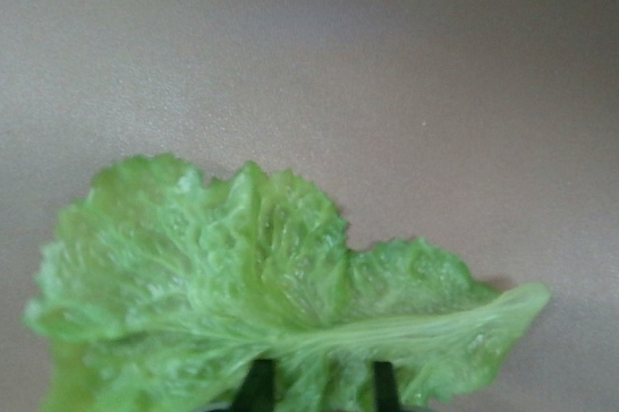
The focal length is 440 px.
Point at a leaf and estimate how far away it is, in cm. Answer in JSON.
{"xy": [251, 283], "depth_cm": 14.3}
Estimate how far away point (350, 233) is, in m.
0.163
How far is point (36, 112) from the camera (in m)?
0.163
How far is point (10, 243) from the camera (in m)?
0.163
